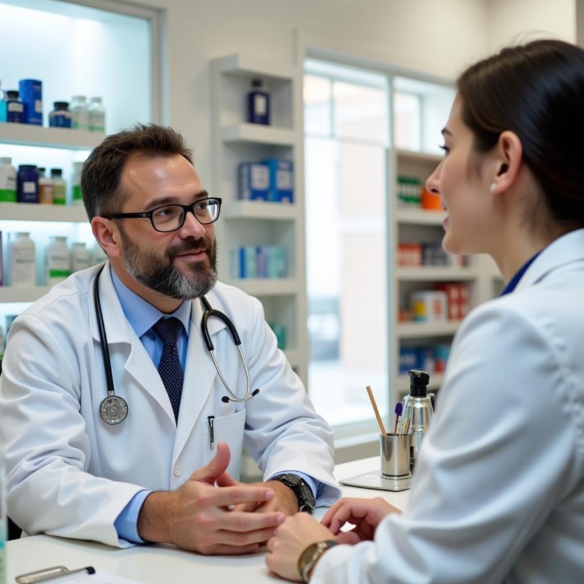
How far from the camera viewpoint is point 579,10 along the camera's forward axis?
189 inches

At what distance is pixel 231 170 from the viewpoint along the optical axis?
149 inches

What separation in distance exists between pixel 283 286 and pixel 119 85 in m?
1.11

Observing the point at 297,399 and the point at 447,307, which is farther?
the point at 447,307

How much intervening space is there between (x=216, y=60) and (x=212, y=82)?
0.31 feet

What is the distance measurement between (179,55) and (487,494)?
9.84ft

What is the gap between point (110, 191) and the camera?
81.0 inches

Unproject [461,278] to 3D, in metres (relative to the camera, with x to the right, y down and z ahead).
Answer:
(1.00, -0.08, 5.02)

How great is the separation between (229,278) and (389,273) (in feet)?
4.01

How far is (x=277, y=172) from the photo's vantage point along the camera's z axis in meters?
3.83

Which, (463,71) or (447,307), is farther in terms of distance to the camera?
(447,307)

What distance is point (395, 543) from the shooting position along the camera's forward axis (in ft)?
3.28

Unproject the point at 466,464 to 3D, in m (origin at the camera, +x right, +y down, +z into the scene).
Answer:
(0.20, 0.19, 0.95)

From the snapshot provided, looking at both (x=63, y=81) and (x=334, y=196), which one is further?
(x=334, y=196)

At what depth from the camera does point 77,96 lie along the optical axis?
3.33 m

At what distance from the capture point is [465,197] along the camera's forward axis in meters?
1.19

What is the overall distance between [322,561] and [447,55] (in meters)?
4.27

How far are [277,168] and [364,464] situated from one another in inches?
79.5

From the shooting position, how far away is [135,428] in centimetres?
183

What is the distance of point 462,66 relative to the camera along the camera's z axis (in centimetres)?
132

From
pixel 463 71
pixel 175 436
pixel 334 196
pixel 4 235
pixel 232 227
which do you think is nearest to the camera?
pixel 463 71

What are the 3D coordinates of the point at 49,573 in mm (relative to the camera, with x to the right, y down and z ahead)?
(-361, 418, 1267)

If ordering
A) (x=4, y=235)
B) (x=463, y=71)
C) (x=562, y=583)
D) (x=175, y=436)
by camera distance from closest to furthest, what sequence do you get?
(x=562, y=583), (x=463, y=71), (x=175, y=436), (x=4, y=235)
